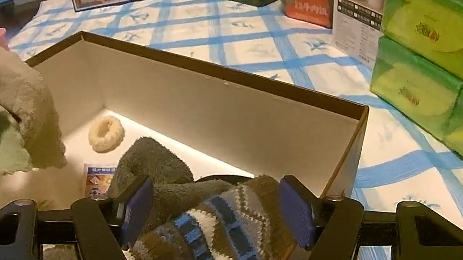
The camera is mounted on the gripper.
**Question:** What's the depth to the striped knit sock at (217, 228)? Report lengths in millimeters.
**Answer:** 226 mm

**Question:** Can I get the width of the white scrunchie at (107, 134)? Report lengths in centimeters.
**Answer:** 4.6 cm

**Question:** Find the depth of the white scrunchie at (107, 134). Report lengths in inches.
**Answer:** 15.6 in

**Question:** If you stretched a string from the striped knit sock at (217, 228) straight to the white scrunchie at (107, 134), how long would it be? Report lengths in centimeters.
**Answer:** 22.1 cm

